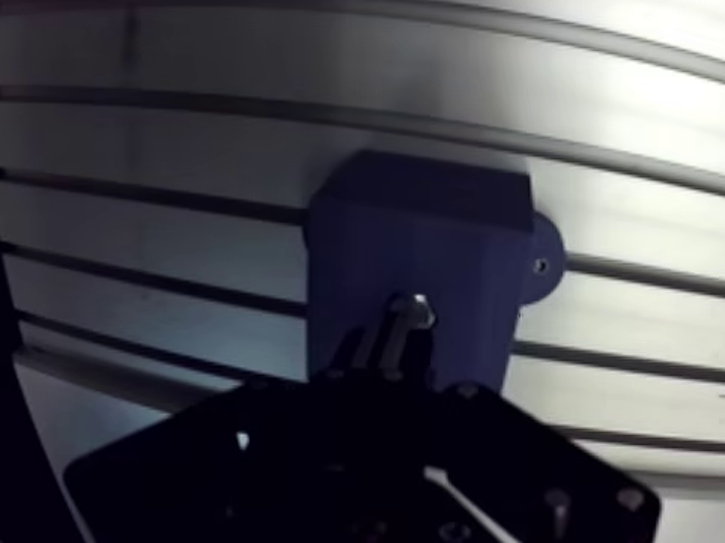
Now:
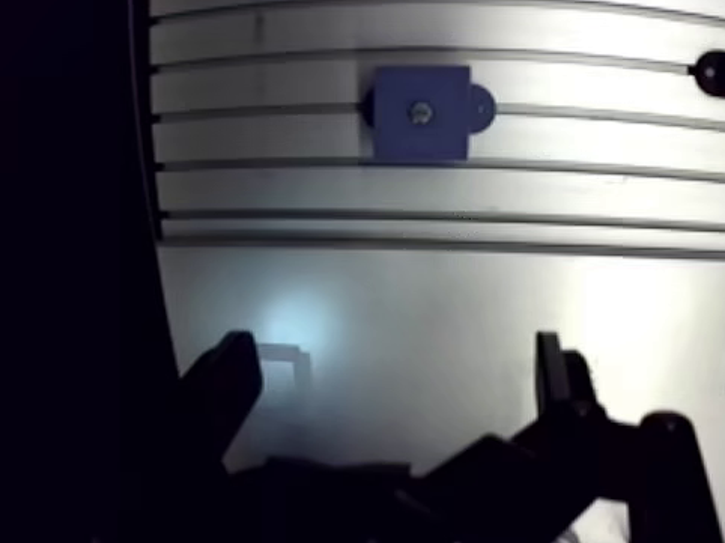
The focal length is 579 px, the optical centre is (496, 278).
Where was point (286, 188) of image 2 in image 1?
[182, 326]
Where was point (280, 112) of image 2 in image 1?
[168, 198]
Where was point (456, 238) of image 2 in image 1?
hidden
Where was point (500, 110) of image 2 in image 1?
[573, 265]
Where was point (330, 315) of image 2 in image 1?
hidden
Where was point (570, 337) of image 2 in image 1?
out of view
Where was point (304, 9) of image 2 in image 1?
[211, 9]
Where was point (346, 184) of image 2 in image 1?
[278, 340]
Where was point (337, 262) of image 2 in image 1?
hidden
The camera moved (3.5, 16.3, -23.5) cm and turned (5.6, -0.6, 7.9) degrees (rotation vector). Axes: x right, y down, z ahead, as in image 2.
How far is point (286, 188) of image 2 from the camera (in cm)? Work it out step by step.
In image 1: (182, 326)
Lens distortion: too large to triangulate
Depth ≈ 51.7 cm
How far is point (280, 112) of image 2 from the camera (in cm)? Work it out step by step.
In image 1: (168, 198)
Lens distortion: too large to triangulate
Depth ≈ 49.6 cm
